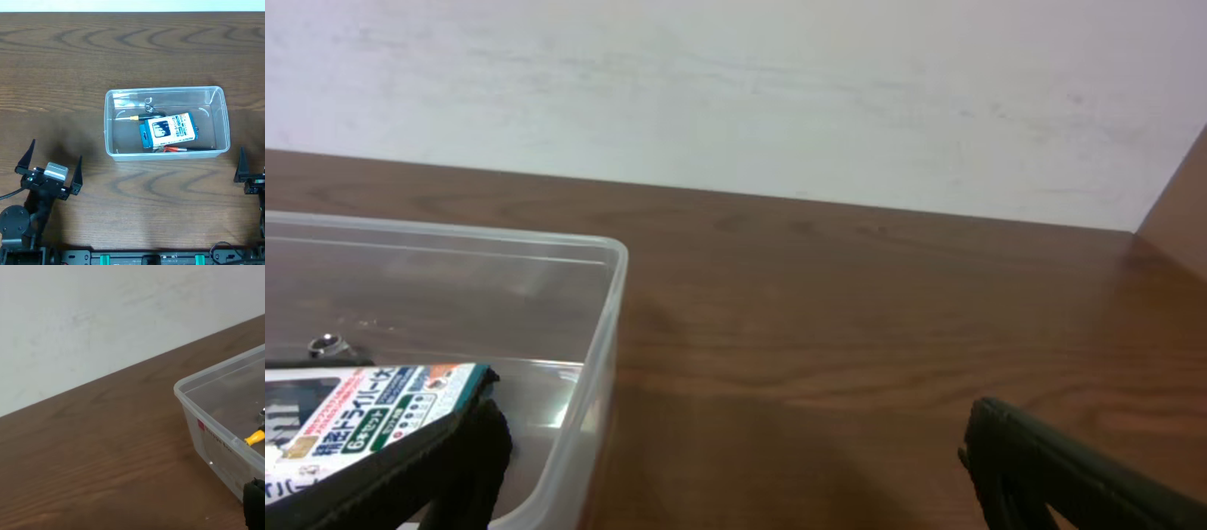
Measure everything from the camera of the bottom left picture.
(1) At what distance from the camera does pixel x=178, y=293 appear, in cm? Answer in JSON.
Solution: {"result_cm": 60.3}
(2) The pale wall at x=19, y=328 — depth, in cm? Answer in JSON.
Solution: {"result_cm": 53.0}
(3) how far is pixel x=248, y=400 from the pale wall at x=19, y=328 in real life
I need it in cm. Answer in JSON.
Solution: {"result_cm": 45.1}
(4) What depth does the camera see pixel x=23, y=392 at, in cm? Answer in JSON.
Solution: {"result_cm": 58.7}
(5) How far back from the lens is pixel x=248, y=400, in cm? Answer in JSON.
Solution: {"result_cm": 35.4}
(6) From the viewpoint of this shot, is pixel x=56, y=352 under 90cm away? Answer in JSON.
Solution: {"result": true}
